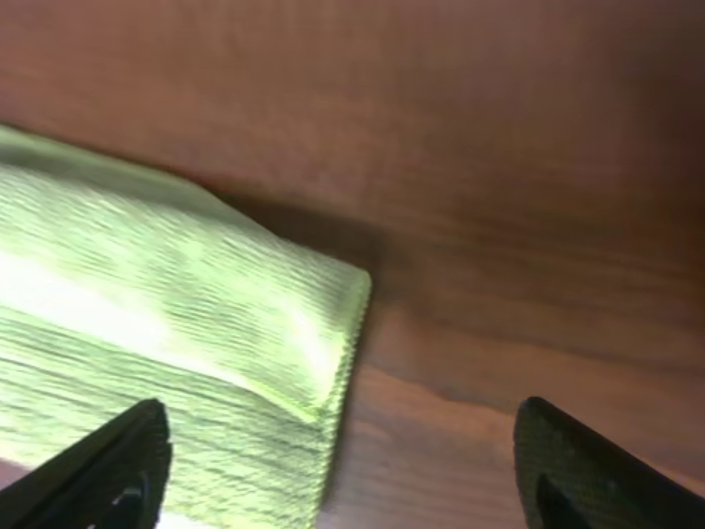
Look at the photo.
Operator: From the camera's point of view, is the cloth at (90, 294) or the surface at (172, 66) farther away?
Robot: The surface at (172, 66).
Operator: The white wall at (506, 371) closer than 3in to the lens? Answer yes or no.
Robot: I don't see a white wall.
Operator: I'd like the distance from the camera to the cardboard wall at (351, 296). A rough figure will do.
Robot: I can't see the cardboard wall here.
